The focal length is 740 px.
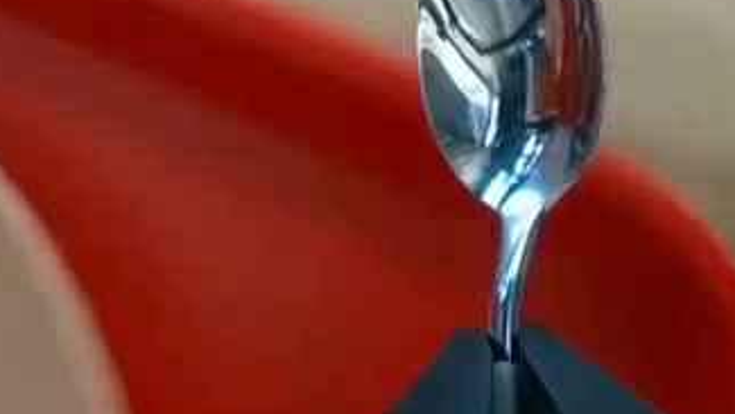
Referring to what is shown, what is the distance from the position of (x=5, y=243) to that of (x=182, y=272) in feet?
0.14

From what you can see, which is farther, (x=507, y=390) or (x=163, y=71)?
(x=163, y=71)

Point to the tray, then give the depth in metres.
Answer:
(306, 252), 0.174 metres

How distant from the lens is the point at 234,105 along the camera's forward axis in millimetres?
179

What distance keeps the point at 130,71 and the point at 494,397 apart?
0.13 metres

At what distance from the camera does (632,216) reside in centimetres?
15.6

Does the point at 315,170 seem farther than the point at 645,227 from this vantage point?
Yes

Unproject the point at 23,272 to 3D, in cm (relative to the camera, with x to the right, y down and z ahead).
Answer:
(-6.3, 1.2, 14.1)

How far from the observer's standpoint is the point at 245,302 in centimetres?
17.3

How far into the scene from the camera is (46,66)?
184mm

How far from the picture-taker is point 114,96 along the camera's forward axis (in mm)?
182

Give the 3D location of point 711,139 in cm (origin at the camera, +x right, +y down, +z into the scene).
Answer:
(8.6, -1.7, 17.7)

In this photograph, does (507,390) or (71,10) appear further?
(71,10)

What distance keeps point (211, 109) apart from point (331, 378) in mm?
70

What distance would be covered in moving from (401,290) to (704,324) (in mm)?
68

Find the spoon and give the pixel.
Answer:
(512, 26)

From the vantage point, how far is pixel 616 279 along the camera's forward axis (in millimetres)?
163

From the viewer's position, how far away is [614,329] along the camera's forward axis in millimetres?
164

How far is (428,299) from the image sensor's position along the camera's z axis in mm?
172
